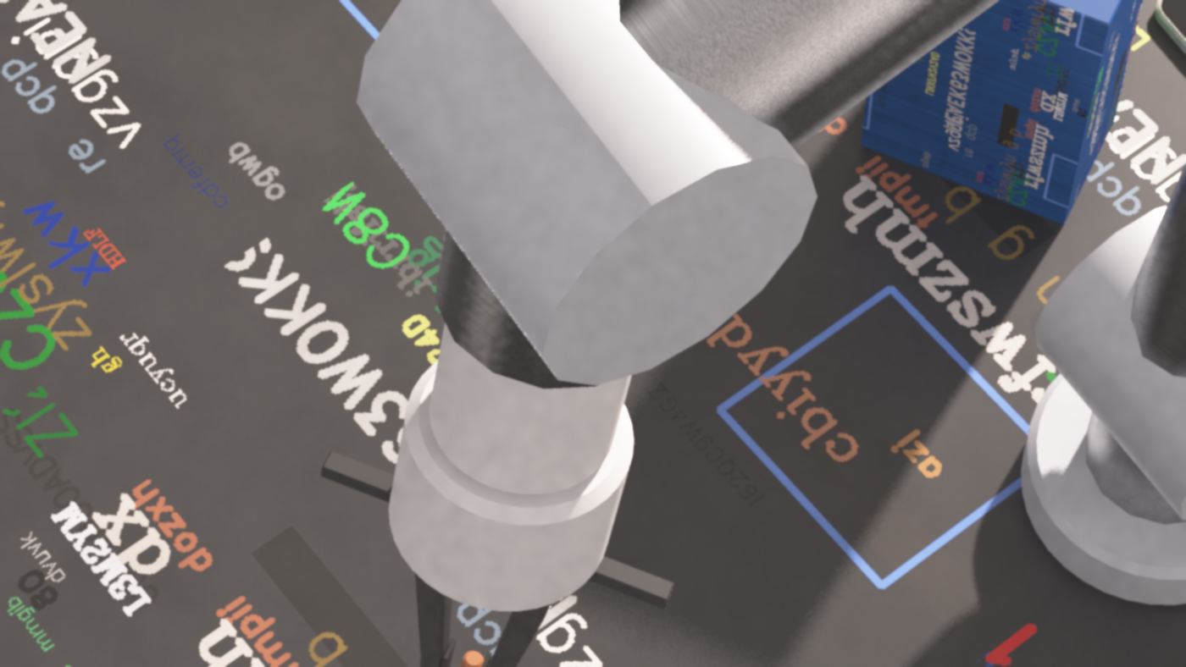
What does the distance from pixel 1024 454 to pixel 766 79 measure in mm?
594

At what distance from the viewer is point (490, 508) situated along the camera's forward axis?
100.3 centimetres

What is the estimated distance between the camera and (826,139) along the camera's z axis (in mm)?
1554

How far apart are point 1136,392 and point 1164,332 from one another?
0.036m

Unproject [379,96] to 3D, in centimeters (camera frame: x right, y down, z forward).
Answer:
(-6.3, -7.0, 91.2)

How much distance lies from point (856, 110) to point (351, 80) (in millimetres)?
256

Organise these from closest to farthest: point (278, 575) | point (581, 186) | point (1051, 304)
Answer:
point (581, 186) < point (1051, 304) < point (278, 575)

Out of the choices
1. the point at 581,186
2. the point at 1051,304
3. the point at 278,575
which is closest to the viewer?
the point at 581,186

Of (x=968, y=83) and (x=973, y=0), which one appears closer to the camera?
(x=973, y=0)

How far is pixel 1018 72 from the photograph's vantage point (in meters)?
1.439

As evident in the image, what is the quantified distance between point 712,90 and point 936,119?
635mm

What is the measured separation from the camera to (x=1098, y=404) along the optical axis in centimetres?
133.9

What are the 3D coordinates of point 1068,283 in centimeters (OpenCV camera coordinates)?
(20.4, -2.1, 133.5)

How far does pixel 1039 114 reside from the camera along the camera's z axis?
1.459m

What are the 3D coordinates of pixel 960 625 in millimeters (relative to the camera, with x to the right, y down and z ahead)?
(168, 134, 1423)

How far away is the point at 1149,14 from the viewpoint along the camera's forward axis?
158.8 cm

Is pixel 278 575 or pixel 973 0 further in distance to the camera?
pixel 278 575

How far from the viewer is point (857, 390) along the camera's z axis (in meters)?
1.484

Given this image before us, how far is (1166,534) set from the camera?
140.5 centimetres

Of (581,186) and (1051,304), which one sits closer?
(581,186)

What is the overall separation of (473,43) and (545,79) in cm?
2.6

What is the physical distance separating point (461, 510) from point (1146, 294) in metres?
0.406

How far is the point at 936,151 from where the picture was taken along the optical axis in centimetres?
152.4
